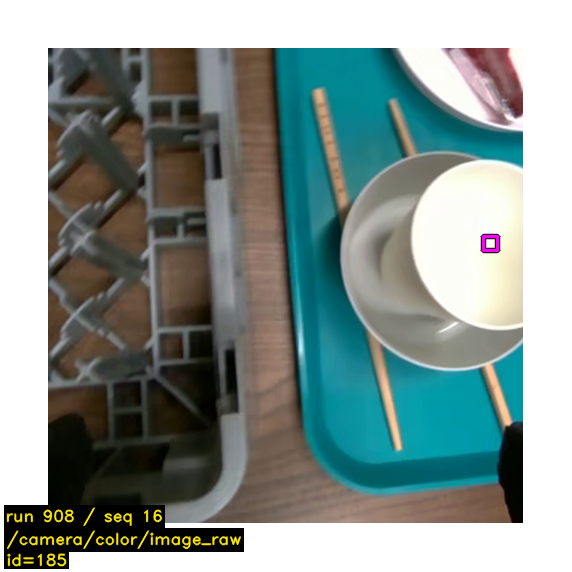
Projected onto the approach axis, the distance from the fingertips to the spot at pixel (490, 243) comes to 10.8cm.
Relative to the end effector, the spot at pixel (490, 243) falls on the right.
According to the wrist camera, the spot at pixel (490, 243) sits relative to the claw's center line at 0.6cm up.
